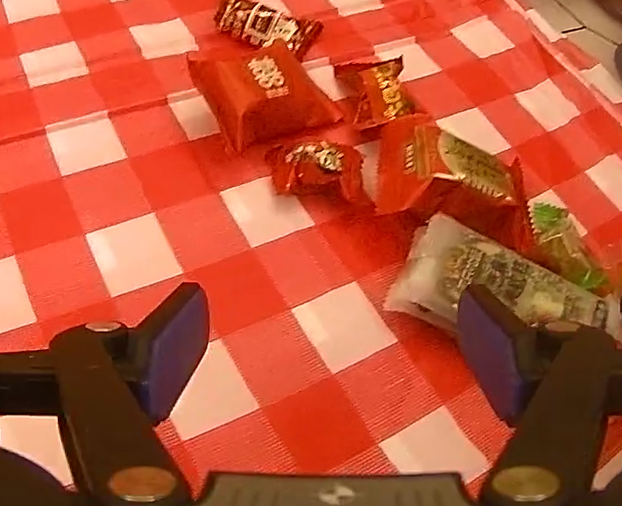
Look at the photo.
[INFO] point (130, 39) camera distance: 29 centimetres
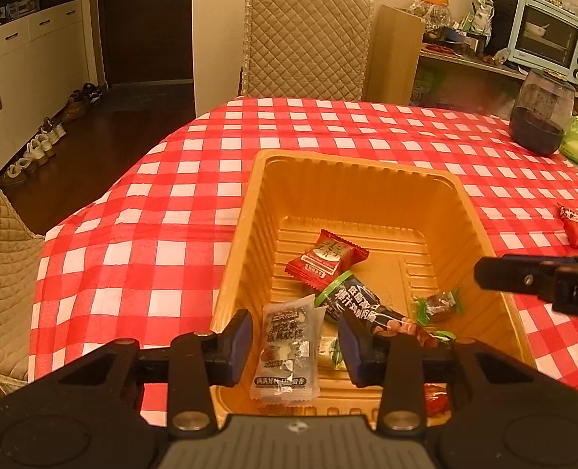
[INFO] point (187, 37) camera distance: 254 centimetres
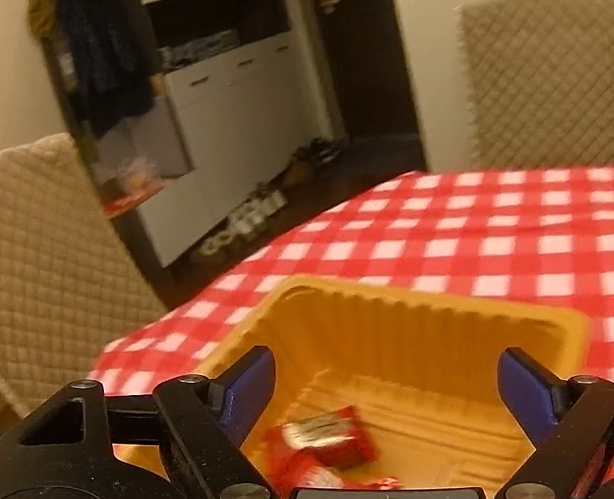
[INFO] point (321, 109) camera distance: 323 centimetres
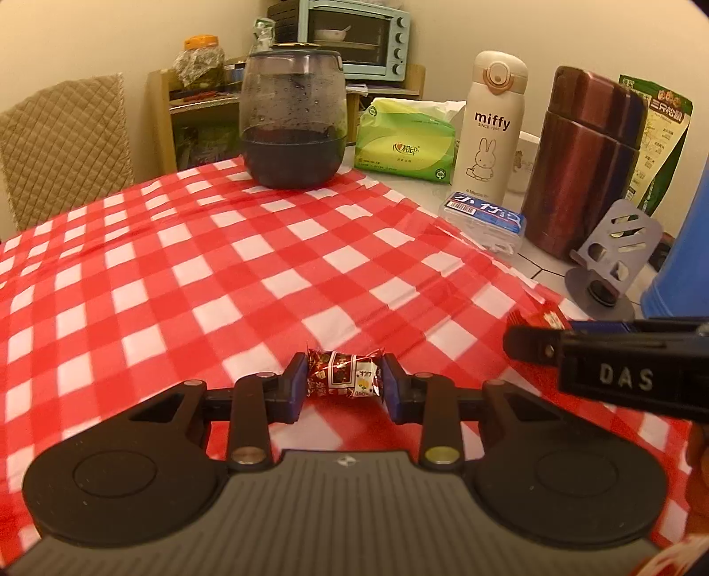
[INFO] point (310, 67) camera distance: 29 centimetres
